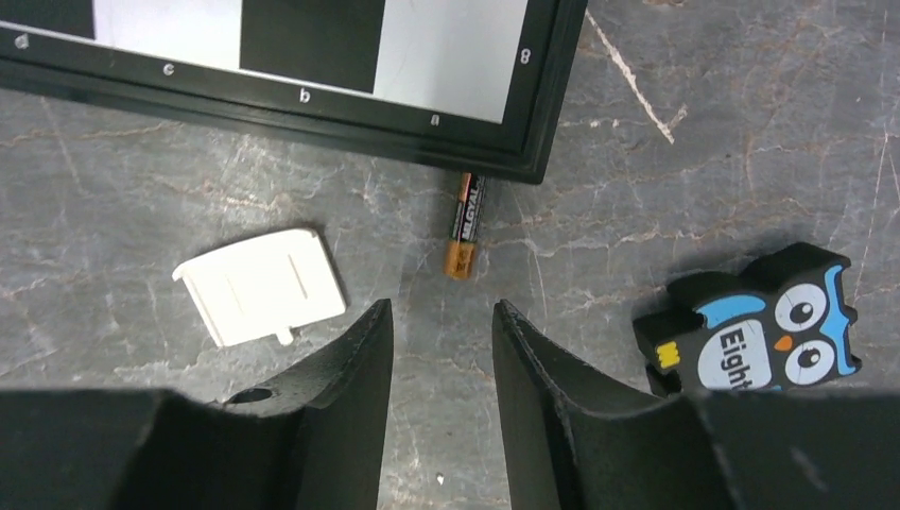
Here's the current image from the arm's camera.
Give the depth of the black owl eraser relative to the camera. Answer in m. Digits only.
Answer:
0.155
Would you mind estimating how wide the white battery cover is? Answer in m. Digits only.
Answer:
0.051
